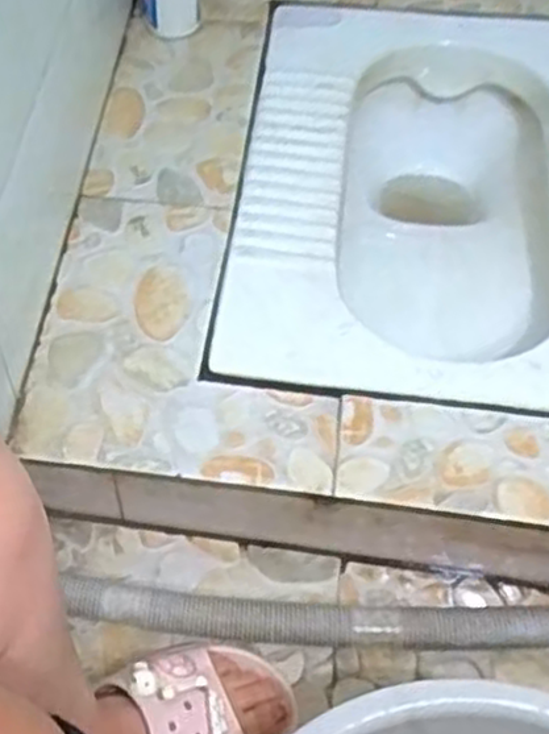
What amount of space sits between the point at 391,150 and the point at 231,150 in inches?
11.21

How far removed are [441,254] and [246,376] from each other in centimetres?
34.0

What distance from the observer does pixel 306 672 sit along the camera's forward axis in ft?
2.408

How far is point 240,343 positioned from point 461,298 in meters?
0.277

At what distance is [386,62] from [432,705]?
715mm

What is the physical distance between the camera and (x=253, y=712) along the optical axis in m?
0.671

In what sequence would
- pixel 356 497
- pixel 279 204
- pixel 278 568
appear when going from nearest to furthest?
pixel 356 497 < pixel 278 568 < pixel 279 204

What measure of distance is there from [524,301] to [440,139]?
0.981 ft

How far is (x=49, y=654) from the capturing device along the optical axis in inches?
16.04

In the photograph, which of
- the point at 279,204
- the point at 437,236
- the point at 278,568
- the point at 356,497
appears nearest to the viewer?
the point at 356,497

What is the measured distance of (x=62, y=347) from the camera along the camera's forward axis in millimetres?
770

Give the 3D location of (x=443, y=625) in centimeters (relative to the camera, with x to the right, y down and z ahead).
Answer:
(13.1, 20.6, 73.3)

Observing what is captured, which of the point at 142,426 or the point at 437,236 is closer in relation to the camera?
the point at 142,426

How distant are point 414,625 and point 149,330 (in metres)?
0.330

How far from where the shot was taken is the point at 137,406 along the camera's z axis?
73.9cm

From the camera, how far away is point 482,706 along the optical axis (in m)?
0.585

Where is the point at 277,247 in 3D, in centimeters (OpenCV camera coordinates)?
(0.0, -11.3, 85.4)

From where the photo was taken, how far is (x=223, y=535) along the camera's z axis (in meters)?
0.782

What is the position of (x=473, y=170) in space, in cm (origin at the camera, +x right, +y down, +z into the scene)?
(23.8, -24.0, 114.2)

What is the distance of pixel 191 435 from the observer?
72.3 centimetres

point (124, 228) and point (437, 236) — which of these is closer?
point (124, 228)

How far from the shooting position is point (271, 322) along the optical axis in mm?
795
